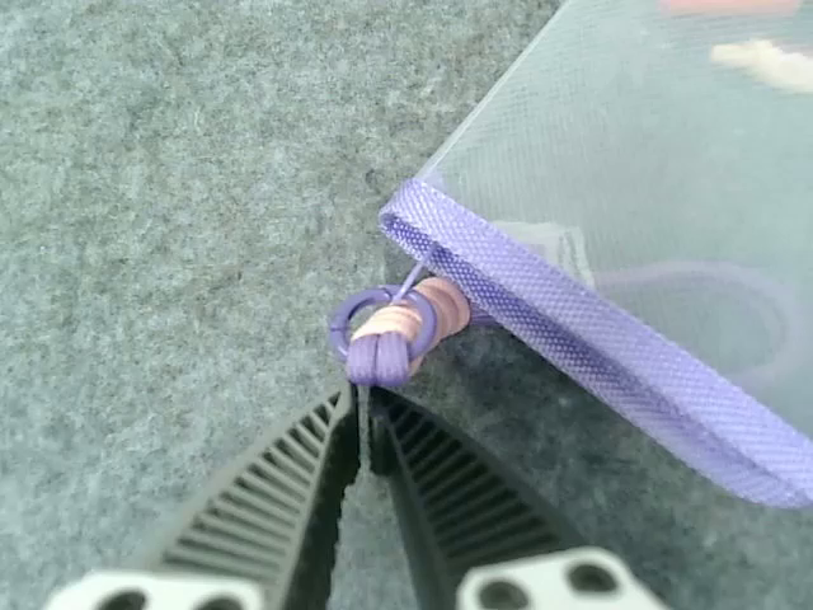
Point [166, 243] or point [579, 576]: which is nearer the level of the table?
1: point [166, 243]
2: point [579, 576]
1

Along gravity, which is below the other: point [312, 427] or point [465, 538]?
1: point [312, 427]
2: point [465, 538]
1

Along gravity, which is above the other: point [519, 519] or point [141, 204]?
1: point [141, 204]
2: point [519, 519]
2

